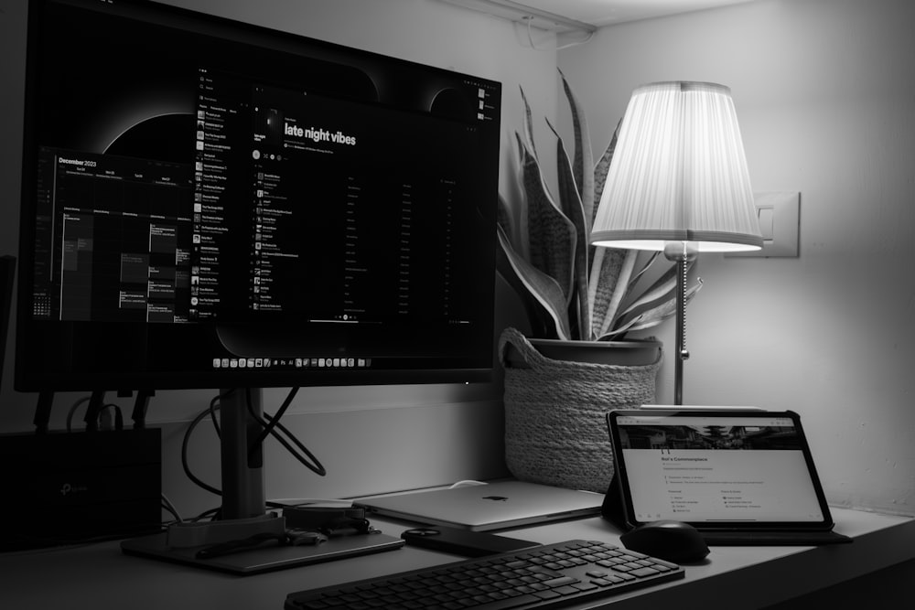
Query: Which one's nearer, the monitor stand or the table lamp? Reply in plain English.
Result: Pretty sure it's the monitor stand.
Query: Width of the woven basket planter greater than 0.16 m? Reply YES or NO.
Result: YES
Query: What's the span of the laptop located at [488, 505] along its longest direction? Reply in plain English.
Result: 0.29 m, roughly.
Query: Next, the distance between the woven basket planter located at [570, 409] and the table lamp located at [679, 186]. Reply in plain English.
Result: I'd say 0.32 m.
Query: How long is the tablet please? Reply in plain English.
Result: My estimate is 0.24 m.
